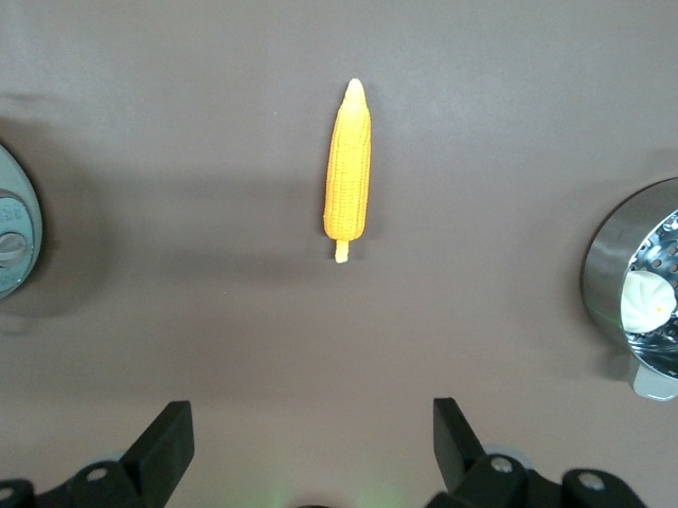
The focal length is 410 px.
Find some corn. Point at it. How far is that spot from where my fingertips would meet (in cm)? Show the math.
Where the fingertips would meet: pixel (314, 404), depth ≈ 16.4 cm
Corn: pixel (348, 160), depth ≈ 45.3 cm
Ahead = object depth − fingertip depth = 45.3 − 16.4 = 28.9 cm
Right of the fingertips ≈ 1.8 cm
Down from the fingertips ≈ -16.5 cm
Total distance = √(ahead² + right² + down²) = √(28.9² + 1.8² + (-16.5)²) = 33.3 cm
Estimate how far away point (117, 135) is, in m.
0.490
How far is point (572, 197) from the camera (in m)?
0.494
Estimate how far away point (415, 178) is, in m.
0.495
